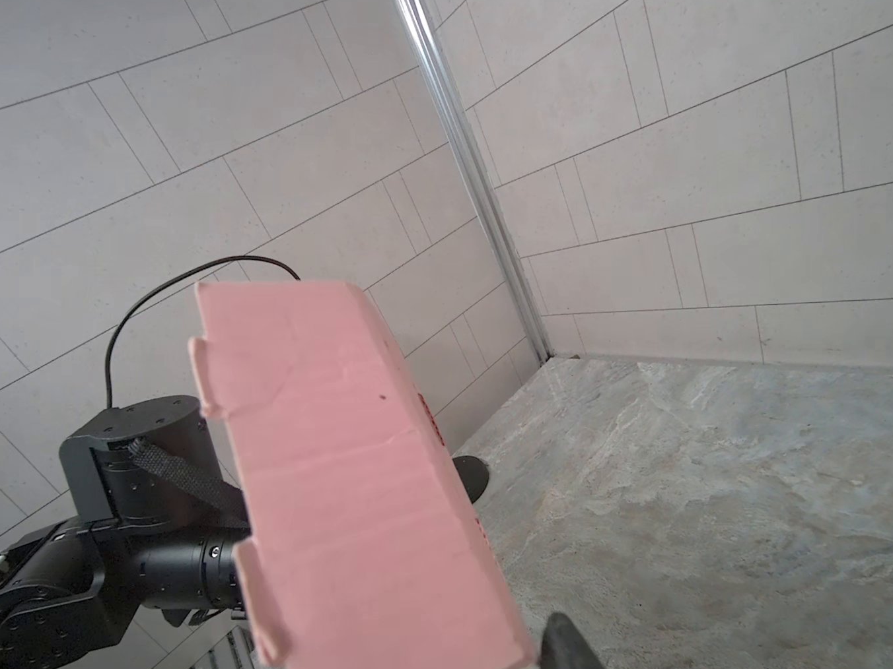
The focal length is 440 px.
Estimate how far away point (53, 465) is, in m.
0.549
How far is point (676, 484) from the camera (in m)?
0.519
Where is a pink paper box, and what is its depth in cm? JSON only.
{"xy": [381, 607], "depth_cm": 7.6}
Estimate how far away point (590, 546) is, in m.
0.503
